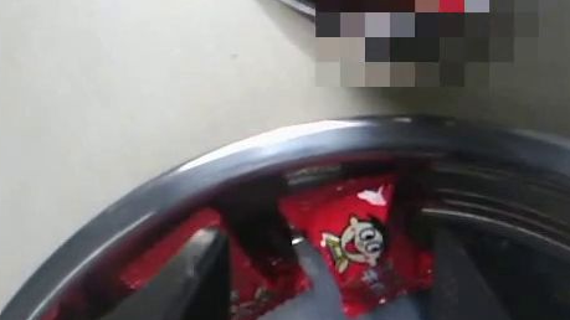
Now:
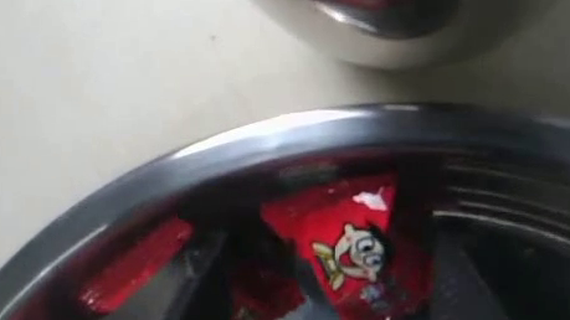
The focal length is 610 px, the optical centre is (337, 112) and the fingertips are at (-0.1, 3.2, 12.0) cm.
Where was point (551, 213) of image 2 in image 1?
[524, 211]
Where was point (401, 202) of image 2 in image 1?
[397, 199]
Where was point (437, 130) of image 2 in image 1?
[428, 138]
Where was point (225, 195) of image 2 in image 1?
[246, 191]
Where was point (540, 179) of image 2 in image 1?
[514, 181]
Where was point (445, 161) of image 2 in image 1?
[434, 165]
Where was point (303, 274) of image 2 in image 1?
[313, 259]
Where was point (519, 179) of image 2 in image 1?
[497, 181]
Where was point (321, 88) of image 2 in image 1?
[327, 102]
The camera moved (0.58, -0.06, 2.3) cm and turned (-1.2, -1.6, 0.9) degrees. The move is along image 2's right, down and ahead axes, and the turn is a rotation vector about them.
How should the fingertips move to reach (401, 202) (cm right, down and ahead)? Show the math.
In image 1: (397, 199)
Lens distortion: small
With the camera's turn undone = (397, 199) rotated by (1.2, 1.6, -0.9) degrees = (415, 185)
Disparity in y = 185 - 202 = -17 px
Pixels from centre = 185 - 112 = 73 px
Depth = (focal length * move down - pixels from centre * move ahead) / disparity = (610 * (-0.06) - 73 * 2.3) / (-17) = (-36.6 - 167.9) / (-17) = -204.5 / (-17) = 12.0 cm
Right of the camera = (x - centre x) * depth / focal length = (401 - 337) * 12.0 / 610 = 1.3 cm
Down from the camera = (y - centre y) * depth / focal length = (202 - 112) * 12.0 / 610 = 1.8 cm
From the fingertips = (right, down, depth) - fingertips = (1.3, 1.8, 12.0) - (-0.1, 3.2, 12.0) = (1.4, -1.4, 0.0) cm
If I closed now, would that point be between the fingertips? maybe
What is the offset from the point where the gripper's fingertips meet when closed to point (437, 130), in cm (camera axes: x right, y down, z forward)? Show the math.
In image 1: (428, 138)
Lens distortion: small
With the camera's turn undone = (428, 138) rotated by (1.2, 1.6, -0.9) degrees = (446, 124)
Disparity in x = 446 - 437 = 9 px, too small to triangulate
Estimated depth ~ 10.4 cm
Right of the camera = (x - centre x) * depth / focal length = (437 - 337) * 10.4 / 610 = 1.7 cm
Down from the camera = (y - centre y) * depth / focal length = (130 - 112) * 10.4 / 610 = 0.3 cm
From the fingertips = (right, down, depth) - fingertips = (1.7, 0.3, 10.4) - (-0.1, 3.2, 12.0) = (1.8, -2.9, -1.6) cm
If I closed now, would that point be between the fingertips? no
